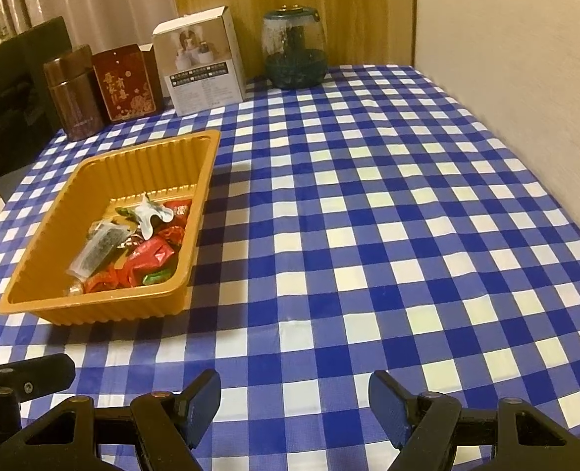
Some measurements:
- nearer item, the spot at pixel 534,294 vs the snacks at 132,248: The spot at pixel 534,294.
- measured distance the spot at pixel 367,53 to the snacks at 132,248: 67.8 cm.
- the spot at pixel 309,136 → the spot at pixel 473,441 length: 52.0 cm.
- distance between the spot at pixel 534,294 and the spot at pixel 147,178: 48.8 cm.
